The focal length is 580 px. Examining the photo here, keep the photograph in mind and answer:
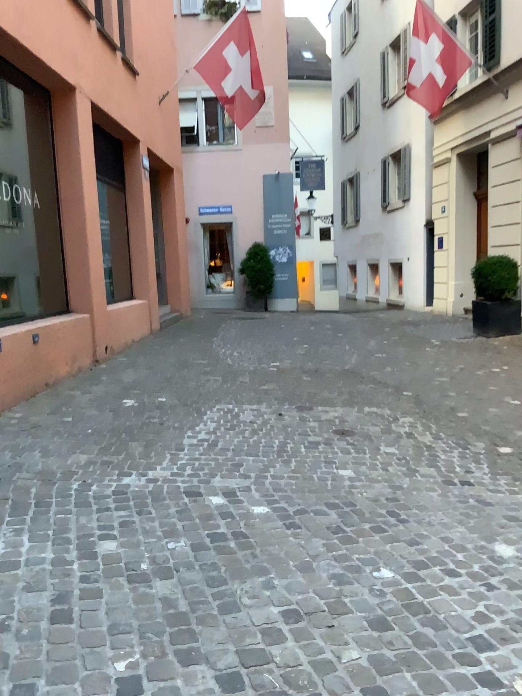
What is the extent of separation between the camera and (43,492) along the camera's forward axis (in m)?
3.14

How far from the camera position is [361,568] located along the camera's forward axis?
2.52 m

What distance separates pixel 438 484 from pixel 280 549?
1.36 meters

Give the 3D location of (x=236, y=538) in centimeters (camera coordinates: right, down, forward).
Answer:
(-11, 94, 275)

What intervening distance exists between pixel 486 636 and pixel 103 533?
5.49 feet

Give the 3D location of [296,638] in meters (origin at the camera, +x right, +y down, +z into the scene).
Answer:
(0.13, 1.04, 2.01)

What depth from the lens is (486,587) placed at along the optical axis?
2422 mm

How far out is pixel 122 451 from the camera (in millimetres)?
3873

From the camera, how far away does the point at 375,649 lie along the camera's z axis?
78.1 inches

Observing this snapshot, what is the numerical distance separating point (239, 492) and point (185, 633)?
4.32ft

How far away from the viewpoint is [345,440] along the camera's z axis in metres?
4.35

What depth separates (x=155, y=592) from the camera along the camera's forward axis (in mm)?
2242

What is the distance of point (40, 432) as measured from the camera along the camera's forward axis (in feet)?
13.8

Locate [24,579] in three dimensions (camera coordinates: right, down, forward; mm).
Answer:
(-922, 935, 2270)

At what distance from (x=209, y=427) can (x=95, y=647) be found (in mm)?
2663

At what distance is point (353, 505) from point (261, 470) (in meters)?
0.71

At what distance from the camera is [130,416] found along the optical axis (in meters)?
4.72
